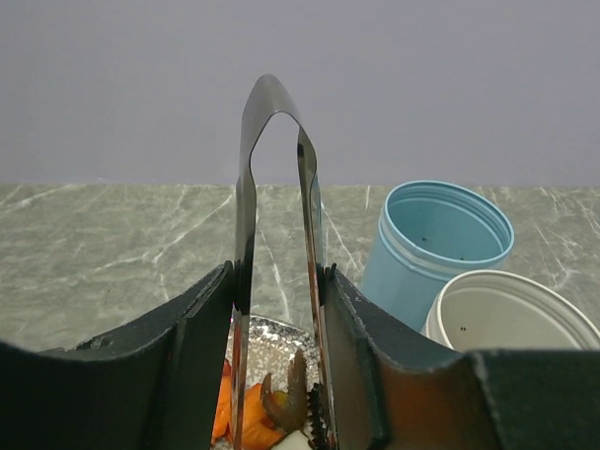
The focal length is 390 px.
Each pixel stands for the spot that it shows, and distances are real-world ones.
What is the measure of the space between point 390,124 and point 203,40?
27.7 cm

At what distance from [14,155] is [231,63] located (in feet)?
1.066

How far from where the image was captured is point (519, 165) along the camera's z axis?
0.637 metres

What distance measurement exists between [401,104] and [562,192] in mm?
348

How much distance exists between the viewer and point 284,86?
1.668 feet

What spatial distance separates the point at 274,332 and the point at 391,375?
338mm

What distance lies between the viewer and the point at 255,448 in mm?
282

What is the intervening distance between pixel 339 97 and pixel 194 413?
0.494 meters

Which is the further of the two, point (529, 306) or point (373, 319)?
point (529, 306)

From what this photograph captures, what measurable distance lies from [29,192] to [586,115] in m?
0.823

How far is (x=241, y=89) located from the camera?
1.656 ft

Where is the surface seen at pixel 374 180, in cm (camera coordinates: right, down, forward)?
(11.9, -7.1, 61.9)

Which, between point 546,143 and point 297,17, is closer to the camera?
point 297,17

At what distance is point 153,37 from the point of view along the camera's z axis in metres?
0.453

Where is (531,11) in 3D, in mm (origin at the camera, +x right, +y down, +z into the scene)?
(288, -266, 483)

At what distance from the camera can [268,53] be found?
481mm

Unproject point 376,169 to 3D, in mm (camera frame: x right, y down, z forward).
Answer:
(120, -87, 608)

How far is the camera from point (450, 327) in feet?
0.988

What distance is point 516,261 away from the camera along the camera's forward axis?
0.517 m

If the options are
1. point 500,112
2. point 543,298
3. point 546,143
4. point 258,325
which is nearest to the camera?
point 543,298

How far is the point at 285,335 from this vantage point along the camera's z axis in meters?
0.374

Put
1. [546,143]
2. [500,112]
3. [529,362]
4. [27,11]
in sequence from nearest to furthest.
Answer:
[529,362]
[27,11]
[500,112]
[546,143]

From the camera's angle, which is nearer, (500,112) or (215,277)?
(215,277)
